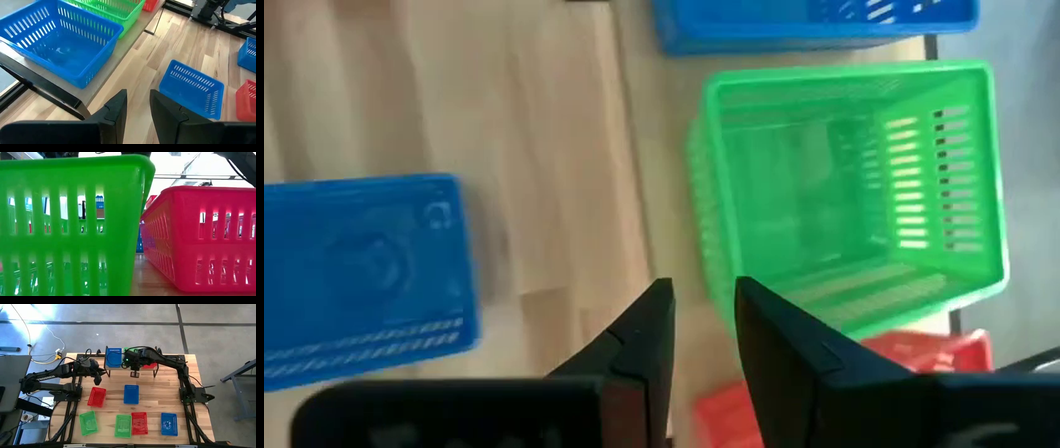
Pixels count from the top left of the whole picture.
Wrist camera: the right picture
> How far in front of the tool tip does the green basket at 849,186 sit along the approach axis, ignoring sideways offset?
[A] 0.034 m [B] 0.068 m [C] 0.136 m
C
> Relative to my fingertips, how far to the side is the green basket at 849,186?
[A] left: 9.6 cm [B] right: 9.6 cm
B
